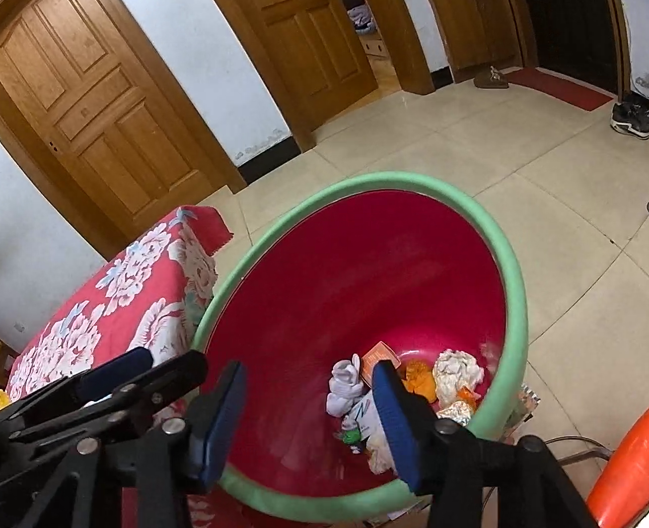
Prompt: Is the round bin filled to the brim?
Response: No, only partly filled.

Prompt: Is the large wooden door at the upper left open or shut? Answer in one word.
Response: Shut

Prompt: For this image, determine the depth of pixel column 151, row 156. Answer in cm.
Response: Its depth is about 152.5 cm.

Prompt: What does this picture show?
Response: A black gripper with blue-tipped jaws is held over a round red bin with a green rim and some crumpled trash inside, in a tiled room with wooden doors and a red floral cloth nearby.

